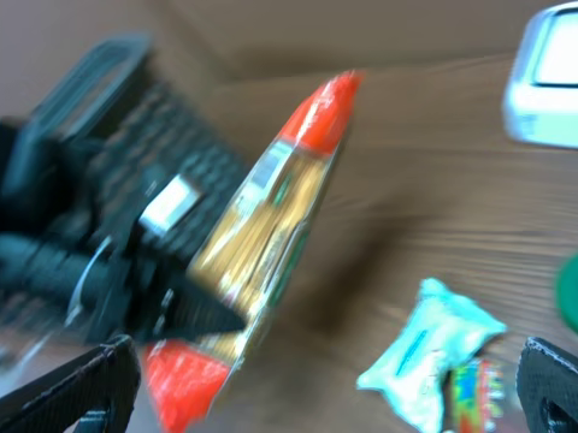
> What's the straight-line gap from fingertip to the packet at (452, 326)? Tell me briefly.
The packet at (452, 326) lies roughly 27.4 cm from the fingertips.
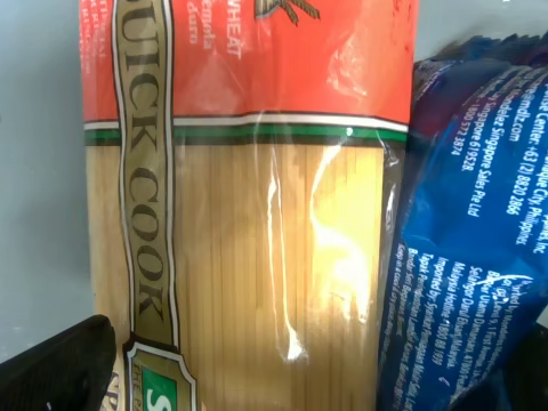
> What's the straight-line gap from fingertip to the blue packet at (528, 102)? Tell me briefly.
The blue packet at (528, 102) lies roughly 7.3 cm from the fingertips.
